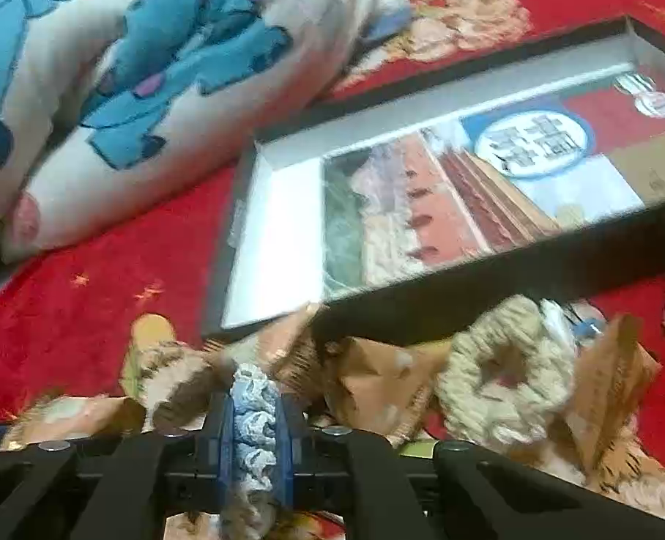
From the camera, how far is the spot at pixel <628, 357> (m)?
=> Around 0.151m.
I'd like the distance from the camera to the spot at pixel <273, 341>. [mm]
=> Around 207mm.
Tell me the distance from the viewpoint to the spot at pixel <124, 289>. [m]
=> Around 0.367m.
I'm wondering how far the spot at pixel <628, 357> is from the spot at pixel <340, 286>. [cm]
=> Around 16.2cm.
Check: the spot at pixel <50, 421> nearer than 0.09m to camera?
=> No.
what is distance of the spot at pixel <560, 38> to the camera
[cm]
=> Around 34.9cm.
